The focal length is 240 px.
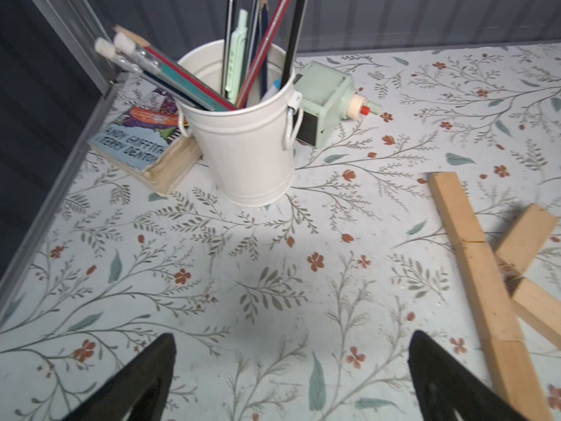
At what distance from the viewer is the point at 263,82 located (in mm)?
216

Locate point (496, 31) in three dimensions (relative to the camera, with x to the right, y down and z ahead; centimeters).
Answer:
(36.5, -28.3, 37.9)

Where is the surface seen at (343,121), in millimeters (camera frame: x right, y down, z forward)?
(84, -110, 309)

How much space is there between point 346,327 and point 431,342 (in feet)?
0.397

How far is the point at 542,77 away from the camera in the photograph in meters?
0.320

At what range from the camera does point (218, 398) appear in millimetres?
180

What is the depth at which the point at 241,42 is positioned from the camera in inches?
7.63

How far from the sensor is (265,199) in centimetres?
24.8

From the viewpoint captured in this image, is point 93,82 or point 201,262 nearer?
point 201,262

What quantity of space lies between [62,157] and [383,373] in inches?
19.17

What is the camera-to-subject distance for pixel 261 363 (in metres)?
0.188

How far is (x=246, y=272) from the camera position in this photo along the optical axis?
0.224 m

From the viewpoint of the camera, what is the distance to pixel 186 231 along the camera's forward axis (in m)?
0.250

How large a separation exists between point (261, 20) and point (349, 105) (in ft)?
0.447

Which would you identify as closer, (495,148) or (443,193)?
(443,193)

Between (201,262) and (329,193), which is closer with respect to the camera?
(201,262)

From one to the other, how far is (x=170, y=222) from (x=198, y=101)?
0.465 ft

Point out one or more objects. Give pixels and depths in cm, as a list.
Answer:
- white cup [248,145]: 18.8 cm
